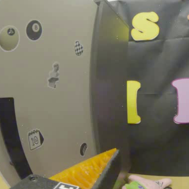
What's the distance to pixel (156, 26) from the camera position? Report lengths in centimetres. approximately 91.0 centimetres
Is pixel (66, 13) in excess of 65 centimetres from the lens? no
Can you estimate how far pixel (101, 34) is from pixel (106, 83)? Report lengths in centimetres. approximately 20.7 centimetres
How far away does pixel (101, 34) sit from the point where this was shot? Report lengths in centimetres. approximately 53.4 centimetres
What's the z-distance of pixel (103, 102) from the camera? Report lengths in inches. approximately 23.1 inches
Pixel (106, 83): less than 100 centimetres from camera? yes
